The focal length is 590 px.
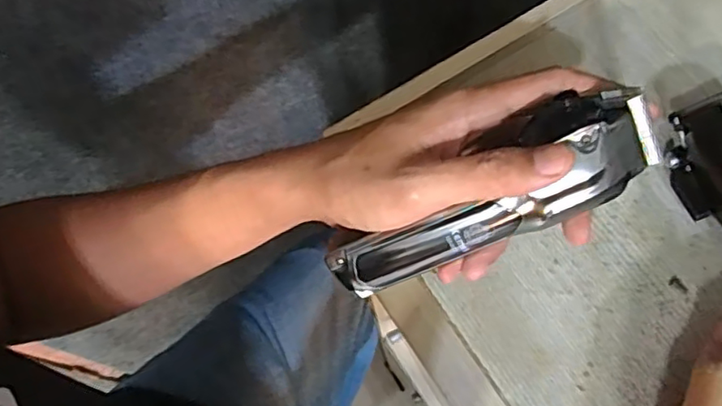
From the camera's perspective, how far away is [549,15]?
378mm

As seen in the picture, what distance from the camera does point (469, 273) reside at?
301 mm

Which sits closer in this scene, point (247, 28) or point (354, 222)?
point (354, 222)

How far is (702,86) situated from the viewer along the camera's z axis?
1.171 feet

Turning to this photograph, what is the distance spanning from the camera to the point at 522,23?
373 mm

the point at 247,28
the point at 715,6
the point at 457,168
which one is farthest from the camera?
the point at 247,28

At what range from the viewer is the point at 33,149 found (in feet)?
1.845

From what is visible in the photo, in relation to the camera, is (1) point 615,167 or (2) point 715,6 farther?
(2) point 715,6

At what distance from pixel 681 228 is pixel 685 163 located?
0.036 metres

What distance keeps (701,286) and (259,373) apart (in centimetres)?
42.5

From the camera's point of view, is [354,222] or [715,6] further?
[715,6]

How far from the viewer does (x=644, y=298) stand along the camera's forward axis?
0.311m

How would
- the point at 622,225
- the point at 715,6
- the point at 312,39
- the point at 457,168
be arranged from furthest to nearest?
1. the point at 312,39
2. the point at 715,6
3. the point at 622,225
4. the point at 457,168

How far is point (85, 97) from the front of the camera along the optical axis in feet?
1.820

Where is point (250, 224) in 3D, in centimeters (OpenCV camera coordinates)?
(-6.1, 1.3, 33.4)

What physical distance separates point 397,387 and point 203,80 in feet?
2.535

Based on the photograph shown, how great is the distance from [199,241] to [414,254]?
130mm

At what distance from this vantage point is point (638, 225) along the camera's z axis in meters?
0.328

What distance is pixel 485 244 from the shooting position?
0.968 feet

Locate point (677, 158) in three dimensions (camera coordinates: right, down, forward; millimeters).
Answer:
(176, -24, 328)

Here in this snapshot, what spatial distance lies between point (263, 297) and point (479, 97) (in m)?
0.455

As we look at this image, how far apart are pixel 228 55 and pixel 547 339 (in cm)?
44.3

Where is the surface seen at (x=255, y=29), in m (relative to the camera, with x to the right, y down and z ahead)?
(-0.104, -0.169, 0.608)
